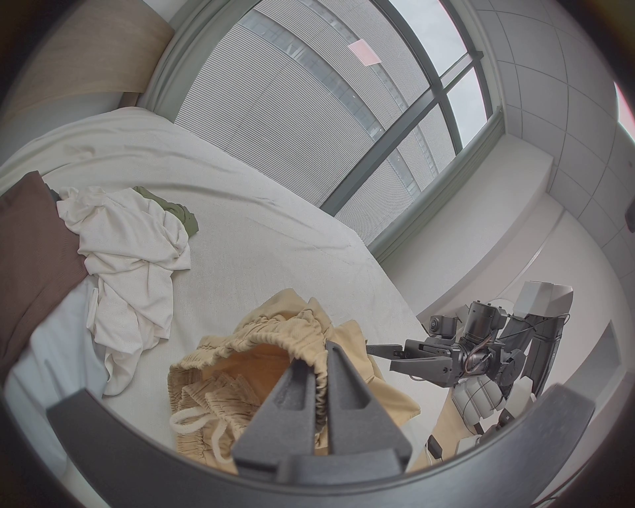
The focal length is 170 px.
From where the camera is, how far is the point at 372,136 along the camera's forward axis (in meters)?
1.240

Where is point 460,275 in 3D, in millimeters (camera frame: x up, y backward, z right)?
(-231, -1489, 1519)

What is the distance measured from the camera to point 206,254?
1.005ft

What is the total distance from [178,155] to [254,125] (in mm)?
675

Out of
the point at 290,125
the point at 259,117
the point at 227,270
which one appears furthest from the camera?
the point at 290,125

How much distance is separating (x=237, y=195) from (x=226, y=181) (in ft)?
0.328

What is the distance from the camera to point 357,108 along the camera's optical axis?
3.417 ft

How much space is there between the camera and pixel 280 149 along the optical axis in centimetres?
108.5

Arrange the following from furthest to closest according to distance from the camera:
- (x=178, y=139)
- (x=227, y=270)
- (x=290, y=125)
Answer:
(x=290, y=125) > (x=178, y=139) > (x=227, y=270)

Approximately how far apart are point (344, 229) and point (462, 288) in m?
1.624

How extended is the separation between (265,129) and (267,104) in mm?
167

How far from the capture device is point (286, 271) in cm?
45.5

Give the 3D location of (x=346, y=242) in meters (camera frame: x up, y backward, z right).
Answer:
(0.077, -1.111, 0.182)

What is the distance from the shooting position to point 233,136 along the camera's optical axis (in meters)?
0.902

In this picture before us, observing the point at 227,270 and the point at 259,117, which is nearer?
the point at 227,270

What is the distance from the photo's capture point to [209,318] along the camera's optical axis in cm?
22.8

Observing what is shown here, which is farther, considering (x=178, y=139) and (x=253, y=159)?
(x=253, y=159)

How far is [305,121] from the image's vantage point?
1.010 m

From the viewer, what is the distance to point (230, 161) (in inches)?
30.52

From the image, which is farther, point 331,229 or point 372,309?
point 331,229

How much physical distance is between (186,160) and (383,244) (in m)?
1.831

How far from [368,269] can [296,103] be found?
1.185 metres

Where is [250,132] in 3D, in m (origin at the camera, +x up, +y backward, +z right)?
(0.795, -0.929, -0.440)
